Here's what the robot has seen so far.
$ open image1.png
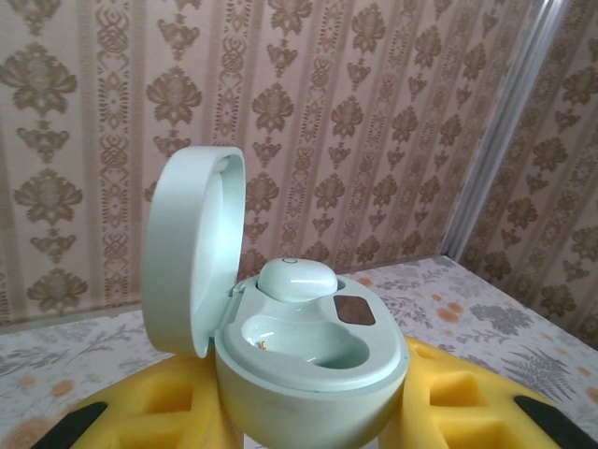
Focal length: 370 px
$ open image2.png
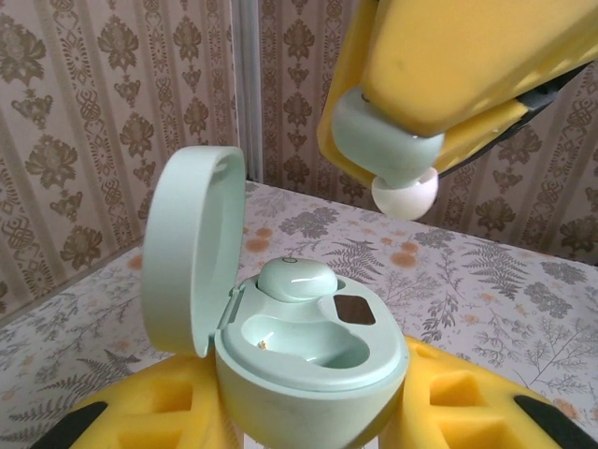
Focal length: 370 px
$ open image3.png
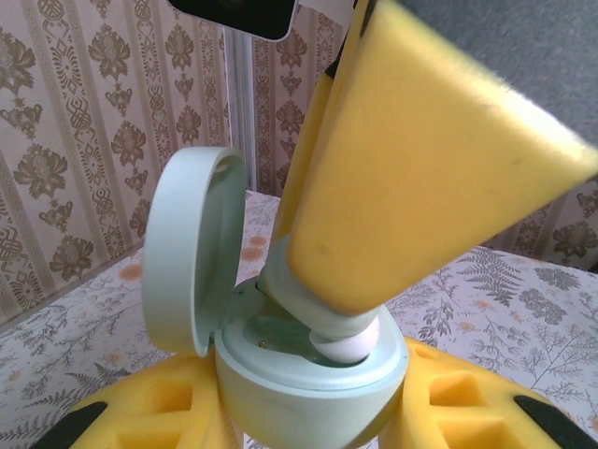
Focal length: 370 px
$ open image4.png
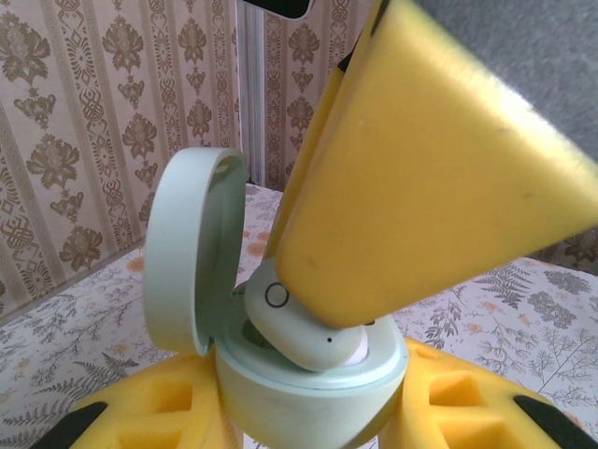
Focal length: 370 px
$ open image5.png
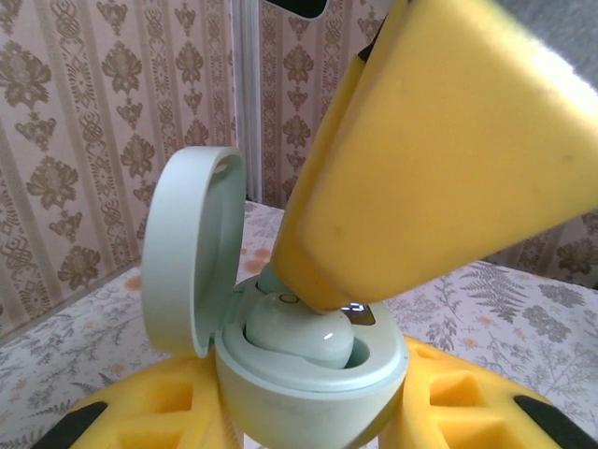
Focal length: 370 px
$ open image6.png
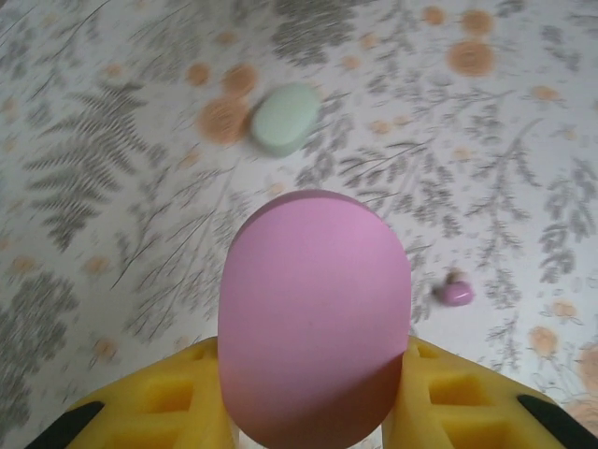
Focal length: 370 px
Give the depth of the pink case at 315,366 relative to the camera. 74 millimetres
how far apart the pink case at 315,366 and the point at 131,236 248 millimetres
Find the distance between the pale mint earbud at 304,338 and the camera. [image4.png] 57 millimetres
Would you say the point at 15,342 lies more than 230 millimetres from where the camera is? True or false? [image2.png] True
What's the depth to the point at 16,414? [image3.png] 350 millimetres
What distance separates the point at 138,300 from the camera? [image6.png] 266 millimetres
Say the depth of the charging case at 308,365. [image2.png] 61 millimetres
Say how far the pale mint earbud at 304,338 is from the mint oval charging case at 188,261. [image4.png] 21 millimetres
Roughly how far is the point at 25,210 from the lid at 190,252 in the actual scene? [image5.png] 536 millimetres
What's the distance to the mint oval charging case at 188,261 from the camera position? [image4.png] 53 millimetres
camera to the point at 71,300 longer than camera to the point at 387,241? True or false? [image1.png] False
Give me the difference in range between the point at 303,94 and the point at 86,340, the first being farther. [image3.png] 306 millimetres
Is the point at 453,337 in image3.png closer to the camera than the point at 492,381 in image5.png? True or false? False
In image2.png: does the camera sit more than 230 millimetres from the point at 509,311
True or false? True
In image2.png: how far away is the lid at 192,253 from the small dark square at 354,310 45 millimetres
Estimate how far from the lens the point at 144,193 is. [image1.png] 494 millimetres
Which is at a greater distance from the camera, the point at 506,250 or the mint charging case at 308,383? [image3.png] The point at 506,250
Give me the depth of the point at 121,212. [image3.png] 605 millimetres
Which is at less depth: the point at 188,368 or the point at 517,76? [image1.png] The point at 188,368
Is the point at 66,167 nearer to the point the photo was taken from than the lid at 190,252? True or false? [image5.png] False
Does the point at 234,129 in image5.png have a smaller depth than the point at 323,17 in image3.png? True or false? False
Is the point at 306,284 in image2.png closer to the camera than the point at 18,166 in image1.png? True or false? True
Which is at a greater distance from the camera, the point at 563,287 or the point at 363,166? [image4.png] The point at 563,287
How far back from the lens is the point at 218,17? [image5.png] 681 millimetres
